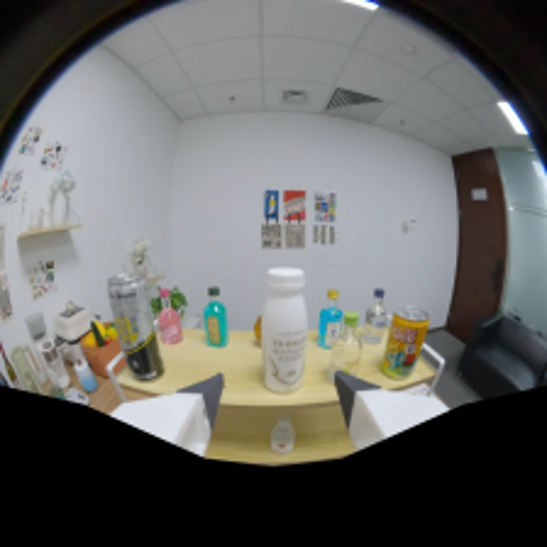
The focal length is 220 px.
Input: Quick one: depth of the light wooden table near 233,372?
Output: 0.27 metres
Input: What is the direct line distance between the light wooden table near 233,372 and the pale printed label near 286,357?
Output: 0.10 metres
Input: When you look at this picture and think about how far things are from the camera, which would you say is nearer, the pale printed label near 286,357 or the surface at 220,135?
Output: The pale printed label near 286,357
